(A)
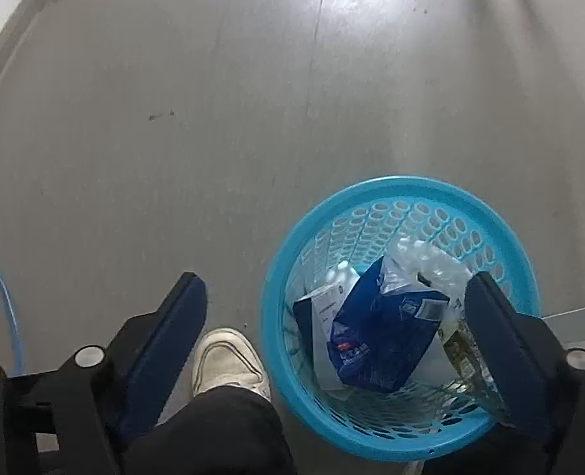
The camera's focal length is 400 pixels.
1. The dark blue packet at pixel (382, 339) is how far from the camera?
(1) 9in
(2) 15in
(2) 15in
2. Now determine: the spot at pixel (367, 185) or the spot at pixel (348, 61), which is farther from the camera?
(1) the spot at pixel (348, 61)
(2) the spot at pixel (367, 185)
(1) the spot at pixel (348, 61)
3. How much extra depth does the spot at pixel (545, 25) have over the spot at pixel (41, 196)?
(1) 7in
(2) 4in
(1) 7in
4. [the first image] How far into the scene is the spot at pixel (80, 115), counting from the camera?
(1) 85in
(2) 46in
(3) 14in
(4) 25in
(4) 25in
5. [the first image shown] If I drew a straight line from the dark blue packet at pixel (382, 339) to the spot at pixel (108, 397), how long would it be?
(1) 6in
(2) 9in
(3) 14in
(3) 14in
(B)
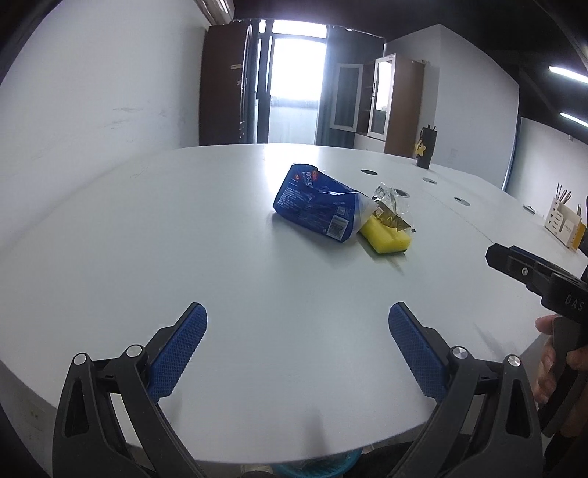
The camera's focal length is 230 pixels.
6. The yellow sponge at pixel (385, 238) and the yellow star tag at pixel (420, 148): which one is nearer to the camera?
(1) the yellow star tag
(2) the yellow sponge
(2) the yellow sponge
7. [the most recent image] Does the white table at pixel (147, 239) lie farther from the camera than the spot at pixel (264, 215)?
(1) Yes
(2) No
(2) No
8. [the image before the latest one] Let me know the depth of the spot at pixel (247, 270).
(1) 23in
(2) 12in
(1) 23in
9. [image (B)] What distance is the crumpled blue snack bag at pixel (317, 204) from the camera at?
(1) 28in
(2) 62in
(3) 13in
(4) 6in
(3) 13in
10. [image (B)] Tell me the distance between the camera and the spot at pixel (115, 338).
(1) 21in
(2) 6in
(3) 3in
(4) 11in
(2) 6in
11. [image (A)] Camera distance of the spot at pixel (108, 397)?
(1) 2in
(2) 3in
(2) 3in
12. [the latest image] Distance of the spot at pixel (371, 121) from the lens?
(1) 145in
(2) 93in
(2) 93in
